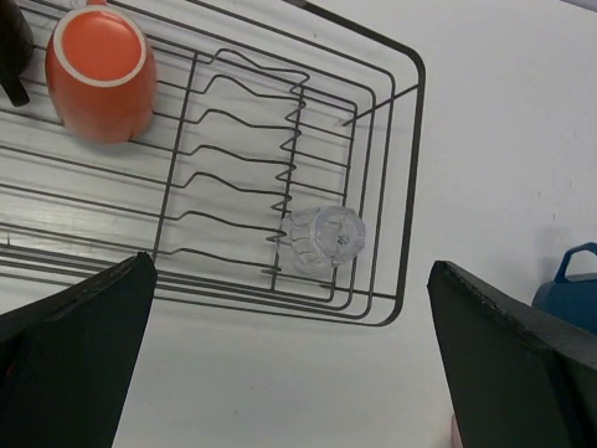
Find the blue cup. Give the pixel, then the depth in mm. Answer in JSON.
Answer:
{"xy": [591, 302], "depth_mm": 504}

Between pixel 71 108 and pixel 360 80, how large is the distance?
316mm

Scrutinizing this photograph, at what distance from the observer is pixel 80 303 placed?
0.105 m

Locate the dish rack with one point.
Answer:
[411,159]

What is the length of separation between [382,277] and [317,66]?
9.42 inches

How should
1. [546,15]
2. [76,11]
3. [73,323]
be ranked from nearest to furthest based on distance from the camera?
[73,323]
[76,11]
[546,15]

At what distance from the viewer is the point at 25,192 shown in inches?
15.98

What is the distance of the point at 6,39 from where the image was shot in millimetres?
349

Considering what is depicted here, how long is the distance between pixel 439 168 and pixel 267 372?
30.3 cm

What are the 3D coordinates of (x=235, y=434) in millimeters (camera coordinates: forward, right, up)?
(443, -57, -191)

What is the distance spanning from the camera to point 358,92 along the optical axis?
54.0 centimetres

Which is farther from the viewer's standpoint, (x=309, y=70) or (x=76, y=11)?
(x=309, y=70)

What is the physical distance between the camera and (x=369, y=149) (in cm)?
53.5

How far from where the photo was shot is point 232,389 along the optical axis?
0.448 m

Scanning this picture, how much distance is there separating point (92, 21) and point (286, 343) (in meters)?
0.317

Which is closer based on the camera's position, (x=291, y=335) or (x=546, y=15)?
(x=291, y=335)

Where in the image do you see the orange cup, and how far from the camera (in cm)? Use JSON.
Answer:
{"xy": [102, 65], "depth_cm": 32.0}

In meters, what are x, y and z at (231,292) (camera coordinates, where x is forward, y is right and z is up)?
(0.458, -0.062, -0.064)

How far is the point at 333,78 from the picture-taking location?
0.530 metres

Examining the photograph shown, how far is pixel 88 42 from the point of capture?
318 millimetres

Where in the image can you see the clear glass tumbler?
(327, 238)

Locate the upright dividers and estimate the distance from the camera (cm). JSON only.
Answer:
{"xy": [243, 159], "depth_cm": 43.6}
